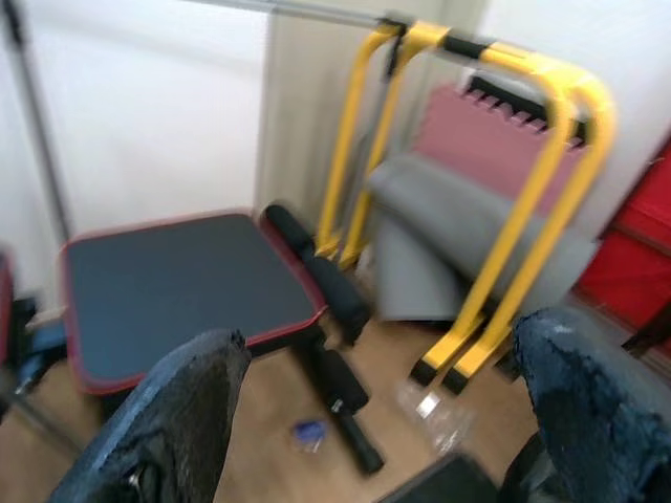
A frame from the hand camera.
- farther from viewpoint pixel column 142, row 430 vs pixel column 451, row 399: Pixel column 451, row 399
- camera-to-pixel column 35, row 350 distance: 507 mm
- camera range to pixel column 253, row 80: 947 mm
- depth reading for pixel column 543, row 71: 800 mm
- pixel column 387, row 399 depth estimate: 1030 mm
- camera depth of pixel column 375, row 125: 989 mm
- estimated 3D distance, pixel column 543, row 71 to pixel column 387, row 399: 784 mm
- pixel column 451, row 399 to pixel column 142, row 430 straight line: 1106 mm
